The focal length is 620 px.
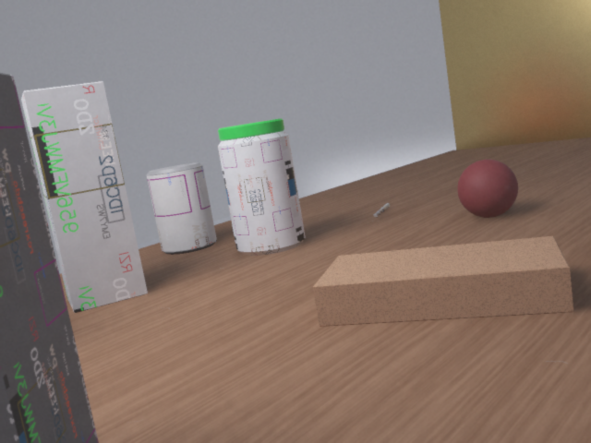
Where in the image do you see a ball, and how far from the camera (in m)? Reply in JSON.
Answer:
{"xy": [488, 188], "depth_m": 0.678}

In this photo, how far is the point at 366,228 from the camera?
30.24 inches

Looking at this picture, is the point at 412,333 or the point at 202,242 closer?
the point at 412,333

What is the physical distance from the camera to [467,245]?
1.576 feet

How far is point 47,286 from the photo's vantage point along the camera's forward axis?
278 mm

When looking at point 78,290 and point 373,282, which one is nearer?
point 373,282

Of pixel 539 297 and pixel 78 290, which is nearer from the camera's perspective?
pixel 539 297

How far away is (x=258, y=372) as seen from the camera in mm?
380

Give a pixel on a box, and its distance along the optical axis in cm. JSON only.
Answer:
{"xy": [84, 194], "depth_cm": 58.5}

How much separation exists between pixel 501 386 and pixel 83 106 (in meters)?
0.445

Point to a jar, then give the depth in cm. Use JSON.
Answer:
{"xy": [260, 187], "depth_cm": 69.2}

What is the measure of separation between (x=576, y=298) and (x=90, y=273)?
424 millimetres

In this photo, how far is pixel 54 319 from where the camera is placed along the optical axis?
279 mm

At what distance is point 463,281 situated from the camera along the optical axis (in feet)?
1.335

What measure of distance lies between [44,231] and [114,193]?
0.320 meters

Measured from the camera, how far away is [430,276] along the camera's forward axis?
1.357 feet

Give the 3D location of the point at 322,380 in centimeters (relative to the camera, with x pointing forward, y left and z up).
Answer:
(35.3, -1.6, -9.1)

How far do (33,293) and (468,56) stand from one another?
1.418m

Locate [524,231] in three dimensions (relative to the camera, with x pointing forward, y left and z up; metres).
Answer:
(0.622, -0.230, -0.010)

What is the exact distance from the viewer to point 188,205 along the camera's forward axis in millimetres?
789
